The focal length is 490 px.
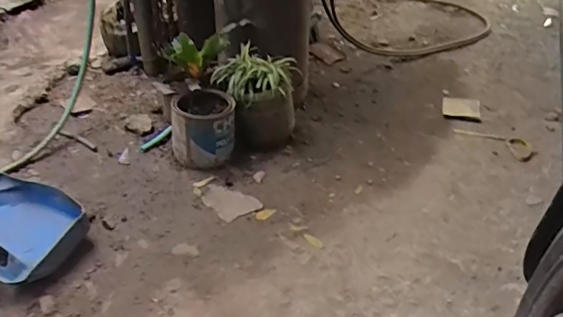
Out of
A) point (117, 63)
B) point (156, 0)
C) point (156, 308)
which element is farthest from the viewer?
point (117, 63)

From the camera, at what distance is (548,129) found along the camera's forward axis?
1421mm

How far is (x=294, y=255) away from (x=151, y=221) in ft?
1.06

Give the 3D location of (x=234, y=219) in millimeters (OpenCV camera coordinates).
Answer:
(-102, 133, 1064)

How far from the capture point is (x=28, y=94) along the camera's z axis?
1.45 m

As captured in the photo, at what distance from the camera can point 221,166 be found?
1222mm

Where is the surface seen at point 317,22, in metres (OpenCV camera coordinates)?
(0.131, -0.499, 1.794)

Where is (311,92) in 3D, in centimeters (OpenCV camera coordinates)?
(10.1, -21.8, 162.6)

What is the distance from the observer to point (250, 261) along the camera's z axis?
0.96 meters

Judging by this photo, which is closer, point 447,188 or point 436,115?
point 447,188

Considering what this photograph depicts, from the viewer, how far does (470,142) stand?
55.29 inches

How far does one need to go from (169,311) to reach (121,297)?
4.10 inches

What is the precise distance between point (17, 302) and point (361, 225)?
690 millimetres

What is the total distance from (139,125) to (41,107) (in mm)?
361

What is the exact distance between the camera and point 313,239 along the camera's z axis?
1037 mm

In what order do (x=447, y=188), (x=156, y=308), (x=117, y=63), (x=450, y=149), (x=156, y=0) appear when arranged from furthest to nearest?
(x=117, y=63) → (x=156, y=0) → (x=450, y=149) → (x=447, y=188) → (x=156, y=308)

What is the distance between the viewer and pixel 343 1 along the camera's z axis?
253.7 cm

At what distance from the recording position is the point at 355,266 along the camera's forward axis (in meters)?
0.95

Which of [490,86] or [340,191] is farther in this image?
[490,86]

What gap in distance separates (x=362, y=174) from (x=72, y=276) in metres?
0.71

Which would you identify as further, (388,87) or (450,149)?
(388,87)

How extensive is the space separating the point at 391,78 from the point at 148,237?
3.519ft

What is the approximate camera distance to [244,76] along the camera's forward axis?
1190 mm
